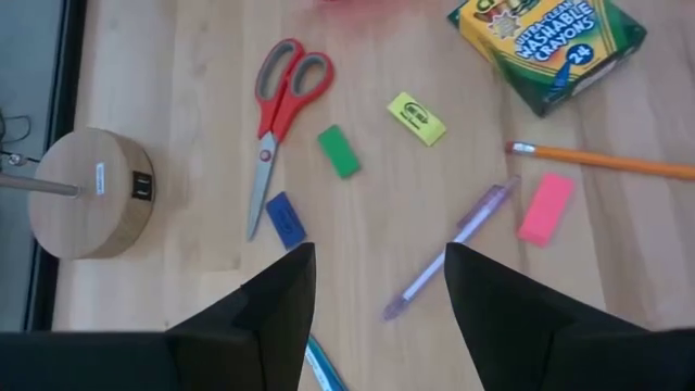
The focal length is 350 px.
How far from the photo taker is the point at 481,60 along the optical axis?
0.911 feet

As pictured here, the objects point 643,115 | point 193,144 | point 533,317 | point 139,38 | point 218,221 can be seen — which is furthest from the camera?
point 139,38

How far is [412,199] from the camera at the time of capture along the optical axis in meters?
0.28

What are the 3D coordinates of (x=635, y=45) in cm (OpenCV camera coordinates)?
(18.3, -9.8, 22.3)

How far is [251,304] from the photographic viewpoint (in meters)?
0.07

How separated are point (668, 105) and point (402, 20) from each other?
0.21 m

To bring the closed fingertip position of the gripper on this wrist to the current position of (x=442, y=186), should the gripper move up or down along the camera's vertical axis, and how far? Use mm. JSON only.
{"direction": "up", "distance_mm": 29}

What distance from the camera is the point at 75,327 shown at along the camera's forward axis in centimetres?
37.9

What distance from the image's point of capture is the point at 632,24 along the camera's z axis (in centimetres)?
22.1

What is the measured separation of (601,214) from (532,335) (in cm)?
21.6

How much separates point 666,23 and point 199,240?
411mm

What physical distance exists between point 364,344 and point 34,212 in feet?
1.24

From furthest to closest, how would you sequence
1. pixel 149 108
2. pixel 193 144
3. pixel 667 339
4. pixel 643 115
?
pixel 149 108 → pixel 193 144 → pixel 643 115 → pixel 667 339

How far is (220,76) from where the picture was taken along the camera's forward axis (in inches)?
14.48

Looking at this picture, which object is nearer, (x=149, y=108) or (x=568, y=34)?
(x=568, y=34)

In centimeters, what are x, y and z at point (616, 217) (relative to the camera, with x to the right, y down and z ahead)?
(17.6, 1.3, 23.0)

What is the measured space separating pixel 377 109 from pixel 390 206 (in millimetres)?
86

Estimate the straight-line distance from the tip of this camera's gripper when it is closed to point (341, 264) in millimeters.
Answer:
183

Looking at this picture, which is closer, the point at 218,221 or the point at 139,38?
the point at 218,221

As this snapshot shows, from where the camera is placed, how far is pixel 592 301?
0.23 m

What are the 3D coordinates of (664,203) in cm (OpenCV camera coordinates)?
(20.1, 0.3, 22.2)

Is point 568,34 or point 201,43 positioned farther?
point 201,43

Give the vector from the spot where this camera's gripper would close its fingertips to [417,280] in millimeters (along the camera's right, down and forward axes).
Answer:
(40, 42, 152)

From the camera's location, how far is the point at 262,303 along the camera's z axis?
6.8cm

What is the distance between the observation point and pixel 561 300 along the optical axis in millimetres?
69

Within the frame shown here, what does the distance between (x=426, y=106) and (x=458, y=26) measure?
0.236 ft

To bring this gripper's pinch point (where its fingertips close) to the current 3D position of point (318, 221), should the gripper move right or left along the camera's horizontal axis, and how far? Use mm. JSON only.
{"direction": "left", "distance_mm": 37}
